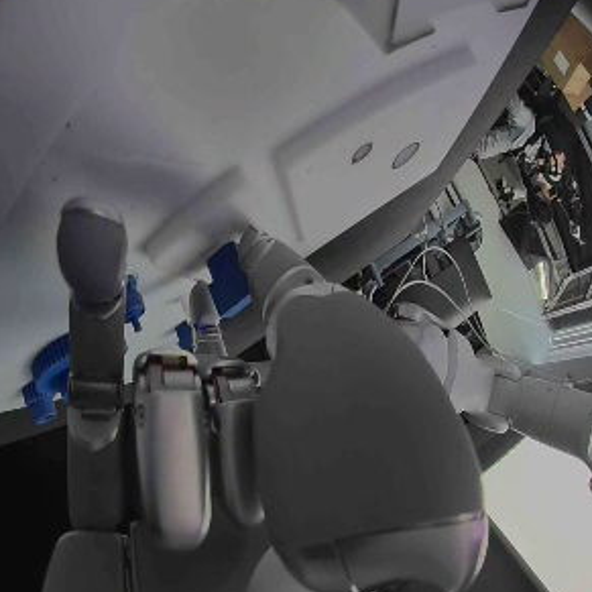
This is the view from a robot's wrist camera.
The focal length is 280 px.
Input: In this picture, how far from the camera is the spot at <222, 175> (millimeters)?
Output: 103 millimeters
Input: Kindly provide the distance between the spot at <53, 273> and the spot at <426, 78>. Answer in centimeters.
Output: 17.2 centimeters
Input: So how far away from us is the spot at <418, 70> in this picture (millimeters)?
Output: 107 millimeters
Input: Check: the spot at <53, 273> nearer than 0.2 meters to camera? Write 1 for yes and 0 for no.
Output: 1
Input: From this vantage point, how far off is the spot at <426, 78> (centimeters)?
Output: 10.8 centimeters
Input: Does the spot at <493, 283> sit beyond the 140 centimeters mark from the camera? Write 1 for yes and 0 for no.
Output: 1
